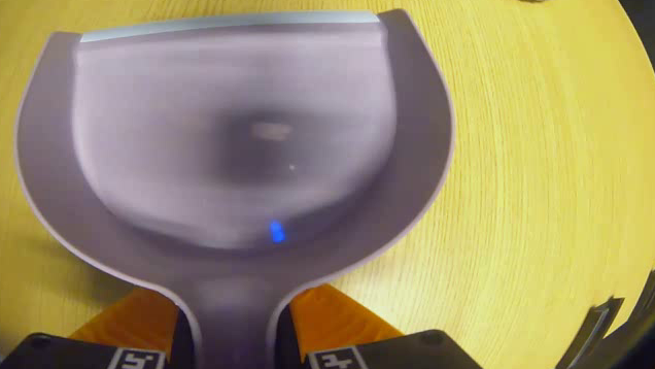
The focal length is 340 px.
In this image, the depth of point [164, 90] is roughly 0.150 m.
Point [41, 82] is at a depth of 0.112 m.
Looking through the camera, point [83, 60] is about 0.135 m away.
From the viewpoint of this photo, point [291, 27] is 0.160 m away.
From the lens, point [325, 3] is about 0.184 m away.
